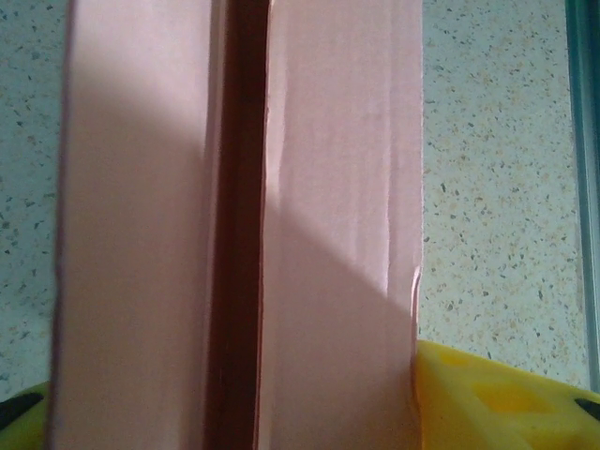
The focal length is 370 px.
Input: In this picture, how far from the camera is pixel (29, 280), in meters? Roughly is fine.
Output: 0.16 m
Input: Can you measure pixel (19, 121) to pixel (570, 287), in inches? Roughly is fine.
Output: 12 in
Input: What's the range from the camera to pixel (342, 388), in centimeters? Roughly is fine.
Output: 7 cm
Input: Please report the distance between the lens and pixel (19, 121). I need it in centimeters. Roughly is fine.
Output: 17 cm
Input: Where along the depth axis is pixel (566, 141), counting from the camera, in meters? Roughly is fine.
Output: 0.24 m
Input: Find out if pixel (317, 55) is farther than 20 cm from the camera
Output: no
